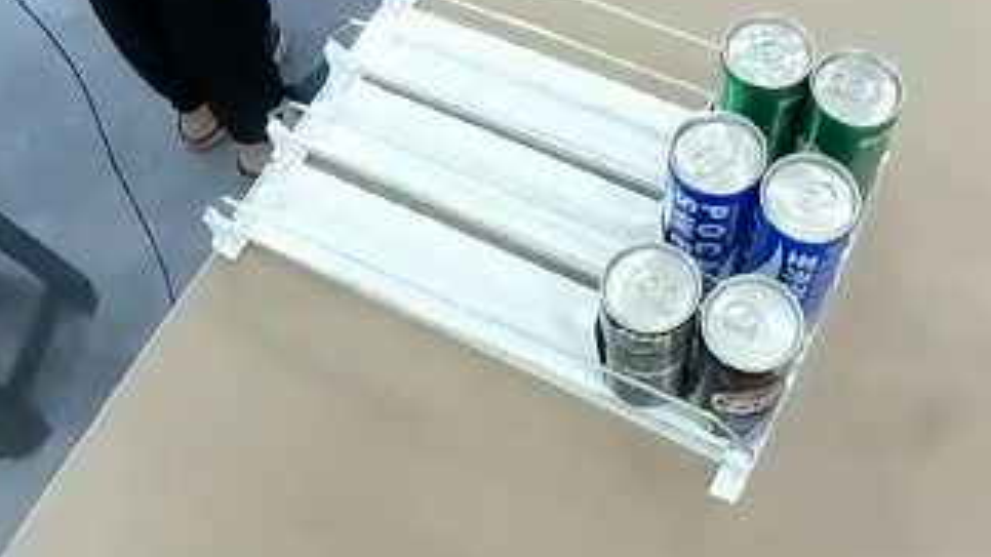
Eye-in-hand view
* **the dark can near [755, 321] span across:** 4.8 cm.
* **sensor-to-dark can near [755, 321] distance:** 53.4 cm.
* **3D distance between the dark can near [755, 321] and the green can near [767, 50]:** 15.7 cm.
